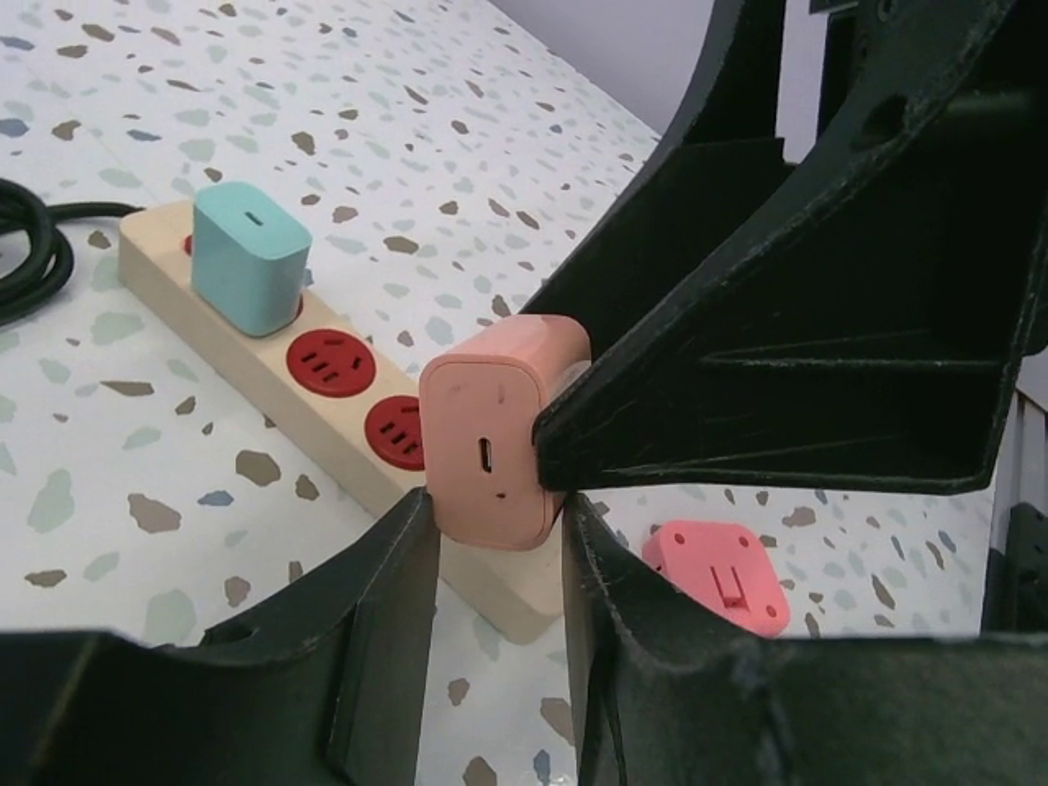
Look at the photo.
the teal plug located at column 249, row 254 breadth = 46 mm.
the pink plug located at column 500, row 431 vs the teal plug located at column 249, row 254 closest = The pink plug.
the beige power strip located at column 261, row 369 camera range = 258 mm.
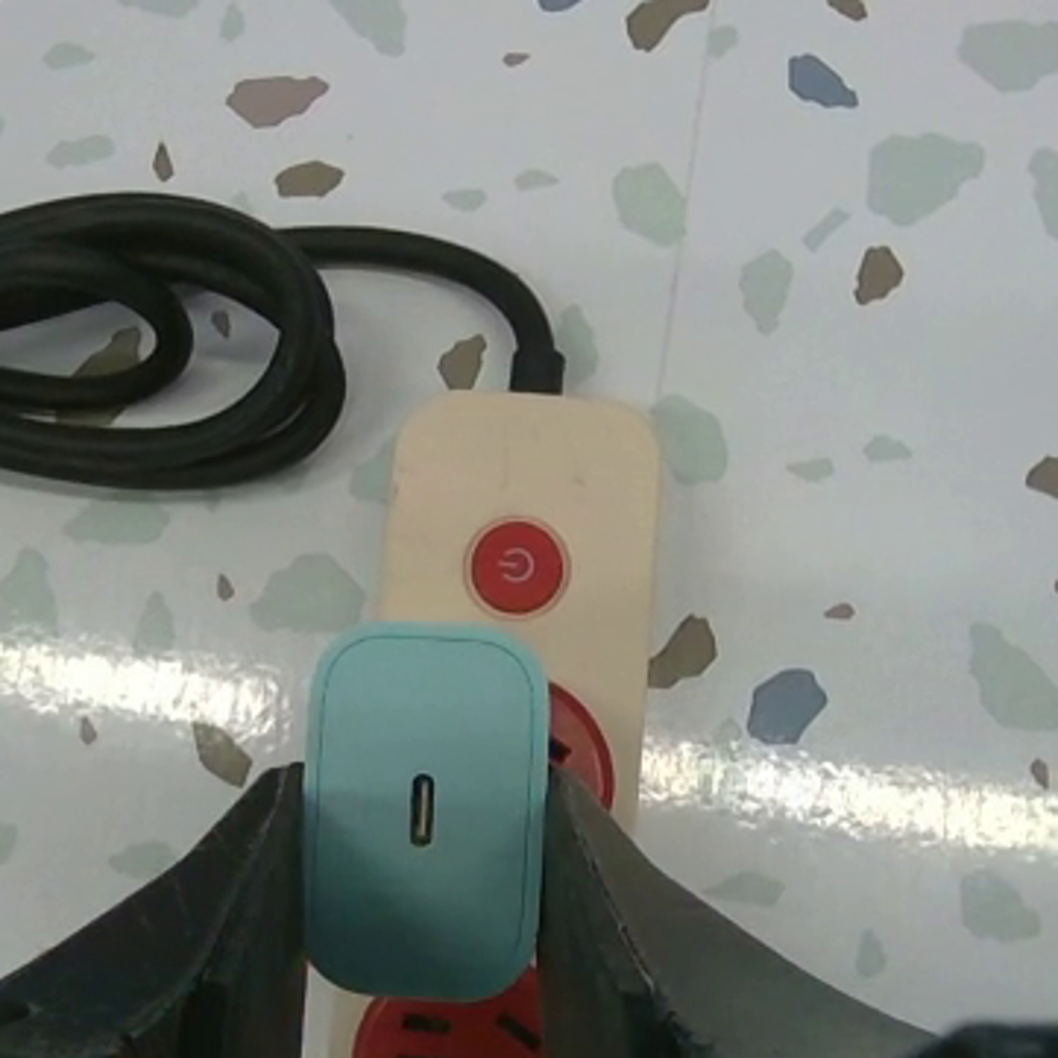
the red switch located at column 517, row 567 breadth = 16 mm.
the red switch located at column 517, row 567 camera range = 191 mm.
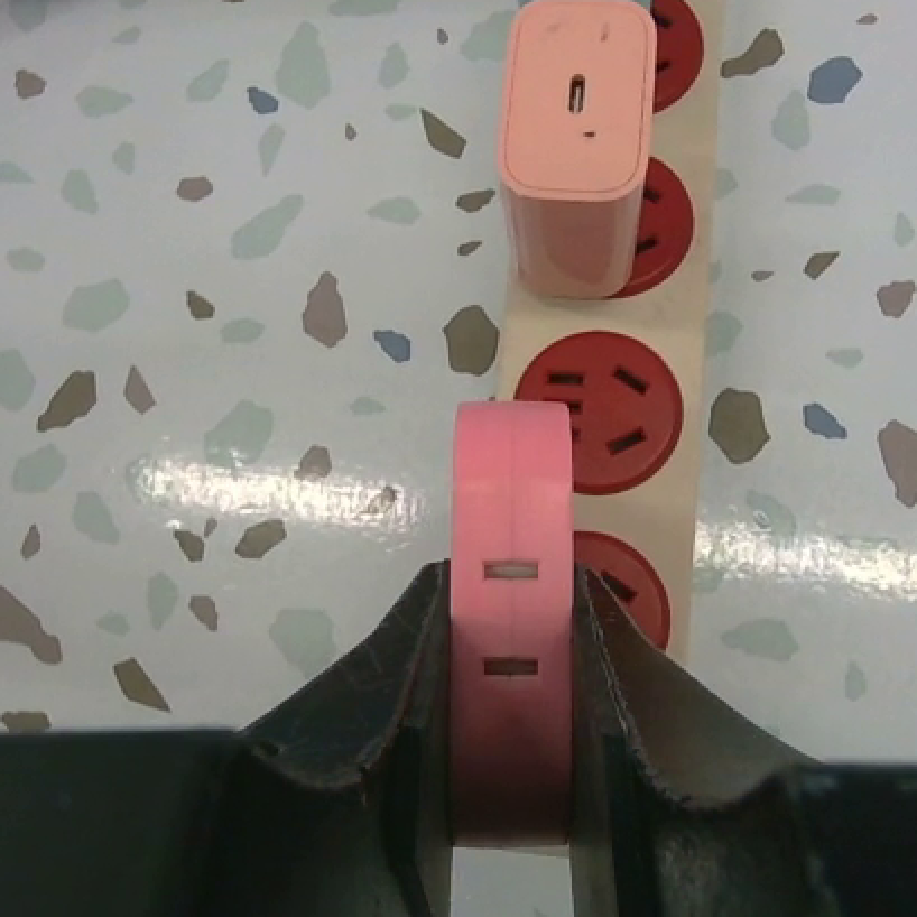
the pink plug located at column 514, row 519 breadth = 16 mm.
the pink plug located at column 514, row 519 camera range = 118 mm.
